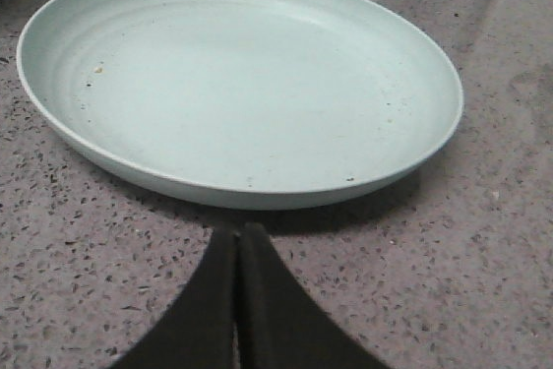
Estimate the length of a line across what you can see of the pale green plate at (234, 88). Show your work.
Physical size ~ 18.7 cm
Opposite edges: (18, 59), (459, 117)
Size in pixels = sqrt((459 - 18)**2 + (117 - 59)**2) = 445 px
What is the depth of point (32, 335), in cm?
14.0
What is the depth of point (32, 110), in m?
0.223
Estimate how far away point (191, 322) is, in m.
0.075
